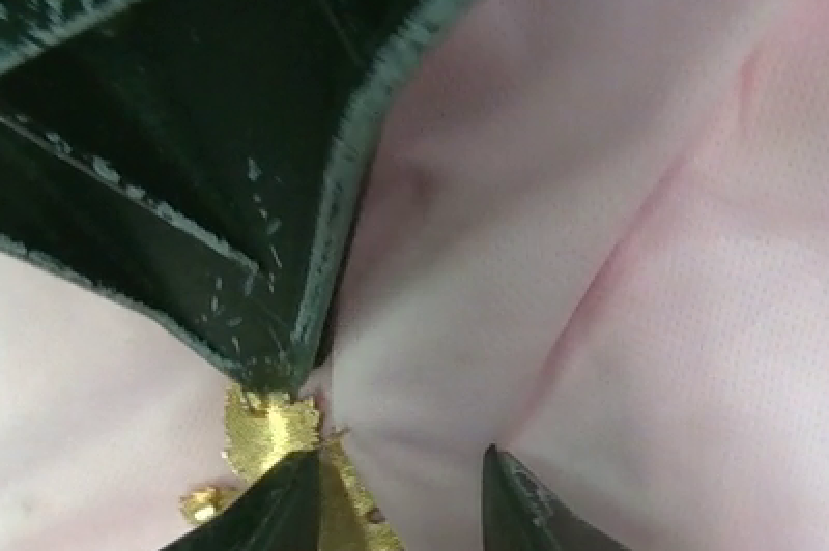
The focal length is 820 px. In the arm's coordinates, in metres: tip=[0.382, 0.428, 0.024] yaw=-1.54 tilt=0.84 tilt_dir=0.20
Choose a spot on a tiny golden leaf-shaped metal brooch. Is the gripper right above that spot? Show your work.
Tiny golden leaf-shaped metal brooch: pixel (268, 425)
Spot straight below the gripper: (399, 468)
Offset right in the image ≈ -0.025 m
Offset up in the image ≈ 0.008 m
Image right, in the arm's axes = (cos(yaw), sin(yaw)) = (cos(-1.54), sin(-1.54)) = (0.031, -1.000)
Image up, in the arm's axes = (-sin(yaw), cos(yaw)) = (1.000, 0.031)
Move = offset right * image right + offset up * image up = -0.025 * (0.031, -1.000) + 0.008 * (1.000, 0.031) = (0.007, 0.025) m
Goal = tip + move = (0.382, 0.428) + (0.007, 0.025) = (0.389, 0.453) m
Length of the move = sqrt(0.007^2 + 0.025^2) = 0.026 m
Lined up (within 0.02 m)? 0.026 >= 0.02, so no
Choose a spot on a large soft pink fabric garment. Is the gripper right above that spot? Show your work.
Large soft pink fabric garment: pixel (705, 243)
Spot straight below the gripper: (399, 468)
Offset right in the image ≈ 0.053 m
Offset up in the image ≈ 0.040 m
Image right, in the arm's axes = (cos(yaw), sin(yaw)) = (cos(-1.54), sin(-1.54)) = (0.031, -1.000)
Image up, in the arm's axes = (-sin(yaw), cos(yaw)) = (1.000, 0.031)
Move = offset right * image right + offset up * image up = 0.053 * (0.031, -1.000) + 0.040 * (1.000, 0.031) = (0.042, -0.052) m
Goal = tip + move = (0.382, 0.428) + (0.042, -0.052) = (0.424, 0.376) m
Length of the move = sqrt(0.042^2 + (-0.052)^2) = 0.067 m
Lined up (within 0.02 m)? 0.067 >= 0.02, so no
